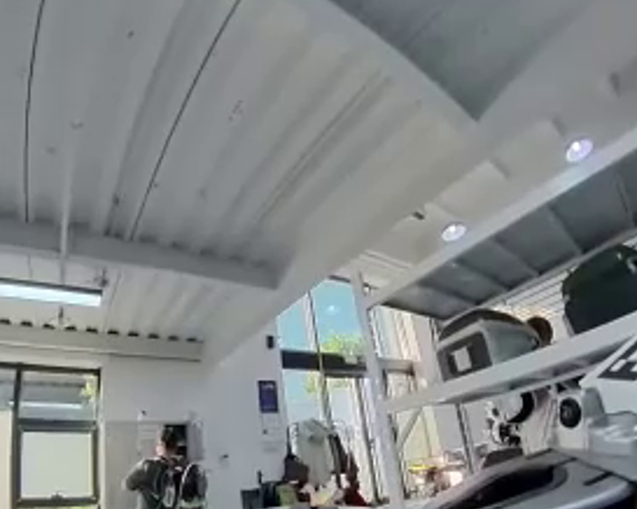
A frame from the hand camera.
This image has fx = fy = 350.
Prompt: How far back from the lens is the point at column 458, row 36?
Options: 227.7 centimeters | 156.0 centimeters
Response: 156.0 centimeters

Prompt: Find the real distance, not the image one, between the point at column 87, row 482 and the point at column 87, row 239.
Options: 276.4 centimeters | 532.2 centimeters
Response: 276.4 centimeters

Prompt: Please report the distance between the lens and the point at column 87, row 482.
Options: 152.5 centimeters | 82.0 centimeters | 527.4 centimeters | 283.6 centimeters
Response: 283.6 centimeters

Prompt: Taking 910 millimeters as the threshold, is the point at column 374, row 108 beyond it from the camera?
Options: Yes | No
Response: Yes

